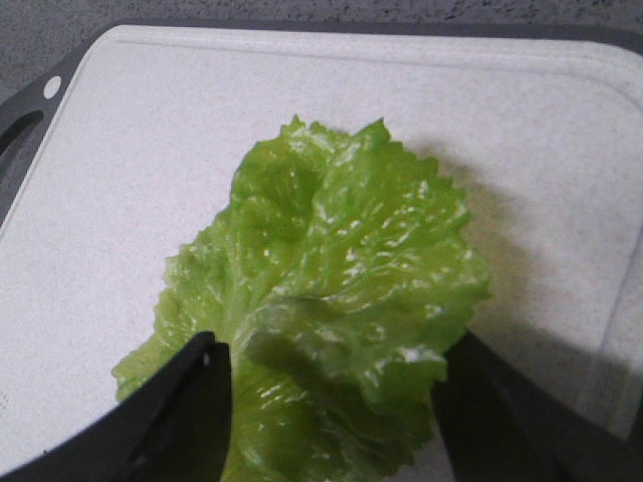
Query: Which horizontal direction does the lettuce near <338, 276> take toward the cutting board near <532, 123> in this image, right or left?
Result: Right.
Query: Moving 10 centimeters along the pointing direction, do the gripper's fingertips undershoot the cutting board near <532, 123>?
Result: No.
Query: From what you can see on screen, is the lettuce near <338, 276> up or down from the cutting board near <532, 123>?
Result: Down.
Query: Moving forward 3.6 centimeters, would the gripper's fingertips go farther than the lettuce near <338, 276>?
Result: Yes.
